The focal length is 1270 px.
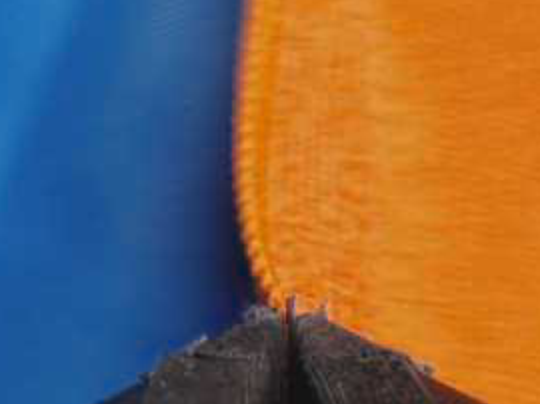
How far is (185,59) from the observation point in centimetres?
24.0

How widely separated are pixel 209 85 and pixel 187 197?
0.023 metres

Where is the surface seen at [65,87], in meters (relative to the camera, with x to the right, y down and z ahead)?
(-0.038, -0.021, 0.238)

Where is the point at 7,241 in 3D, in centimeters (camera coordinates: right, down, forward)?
(-4.7, 0.7, 22.7)

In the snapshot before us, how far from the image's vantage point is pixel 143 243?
0.227m

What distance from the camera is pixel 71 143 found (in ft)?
0.767

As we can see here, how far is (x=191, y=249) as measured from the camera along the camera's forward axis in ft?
0.744

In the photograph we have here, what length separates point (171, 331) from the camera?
8.70 inches

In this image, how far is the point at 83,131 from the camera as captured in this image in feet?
0.770

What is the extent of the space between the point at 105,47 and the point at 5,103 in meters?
0.021

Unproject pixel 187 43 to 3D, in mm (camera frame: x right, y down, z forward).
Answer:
(-16, -30, 241)

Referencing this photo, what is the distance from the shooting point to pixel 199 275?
0.738 feet

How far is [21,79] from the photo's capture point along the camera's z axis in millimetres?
238

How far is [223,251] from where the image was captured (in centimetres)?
22.7
